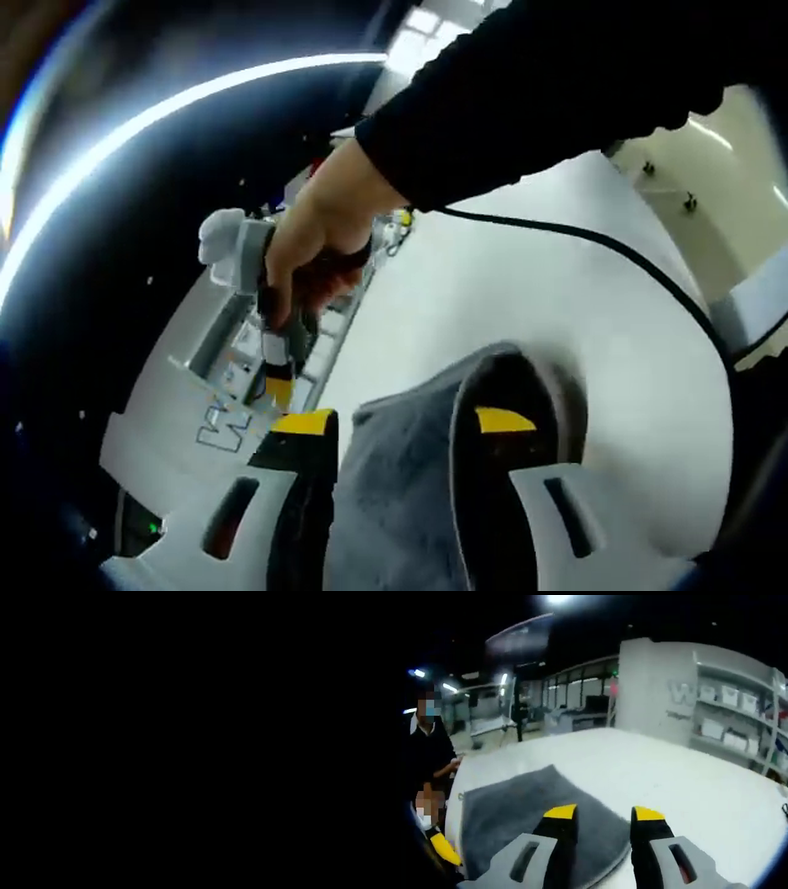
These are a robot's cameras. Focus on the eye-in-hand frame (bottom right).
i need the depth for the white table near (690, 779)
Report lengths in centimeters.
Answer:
38.8 cm.
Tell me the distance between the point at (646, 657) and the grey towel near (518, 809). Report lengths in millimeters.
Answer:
2852 mm.
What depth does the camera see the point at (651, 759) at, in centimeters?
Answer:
55.1 cm.
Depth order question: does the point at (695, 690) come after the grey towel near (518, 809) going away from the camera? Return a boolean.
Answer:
True
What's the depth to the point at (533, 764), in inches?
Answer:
17.5 in.
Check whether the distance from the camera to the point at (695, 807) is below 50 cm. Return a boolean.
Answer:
True
